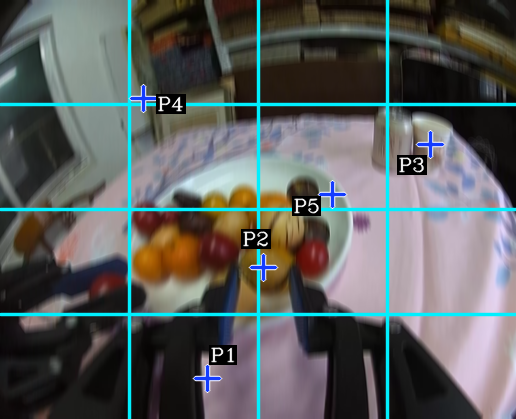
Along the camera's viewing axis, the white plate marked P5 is 22.8 cm out.
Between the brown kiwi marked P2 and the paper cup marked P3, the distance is 30.0 cm.
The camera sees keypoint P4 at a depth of 120.5 cm.
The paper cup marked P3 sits 22.5 cm from the camera.
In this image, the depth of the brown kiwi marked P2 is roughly 13.9 cm.
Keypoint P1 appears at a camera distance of 13.2 cm.
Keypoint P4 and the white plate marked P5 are 154.8 cm apart.
